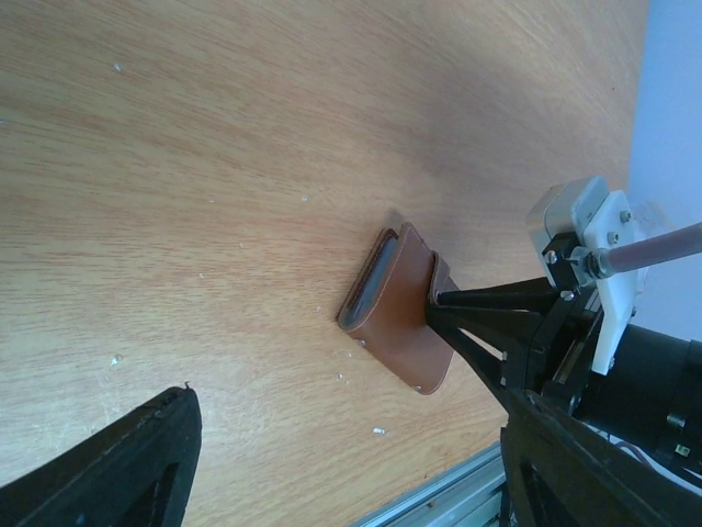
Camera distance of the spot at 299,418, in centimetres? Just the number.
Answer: 23.5
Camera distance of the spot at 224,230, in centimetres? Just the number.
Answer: 19.3
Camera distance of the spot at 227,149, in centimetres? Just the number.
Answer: 19.1
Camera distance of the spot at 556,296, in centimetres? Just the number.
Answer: 22.7
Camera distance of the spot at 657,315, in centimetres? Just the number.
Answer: 66.9
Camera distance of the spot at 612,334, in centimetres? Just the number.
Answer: 18.2
